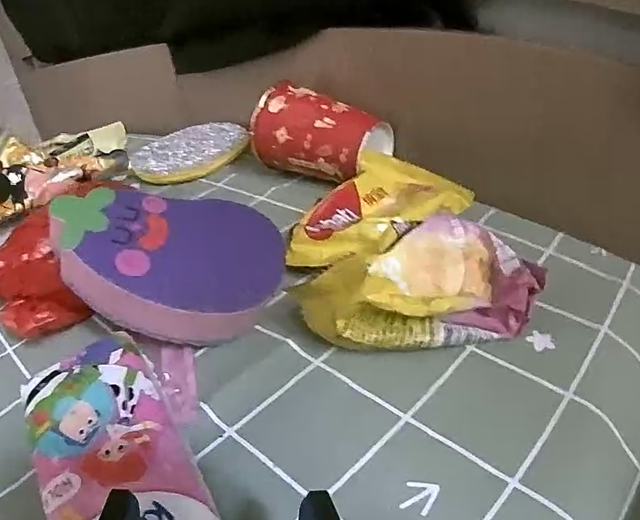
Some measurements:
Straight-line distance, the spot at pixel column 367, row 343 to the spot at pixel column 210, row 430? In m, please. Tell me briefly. Looks like 0.071 metres.
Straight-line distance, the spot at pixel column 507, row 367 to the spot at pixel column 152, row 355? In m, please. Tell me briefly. Looks like 0.160 metres.
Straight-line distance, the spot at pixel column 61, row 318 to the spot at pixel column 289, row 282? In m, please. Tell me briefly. Looks like 0.121 metres.
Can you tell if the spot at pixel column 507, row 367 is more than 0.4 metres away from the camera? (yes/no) no
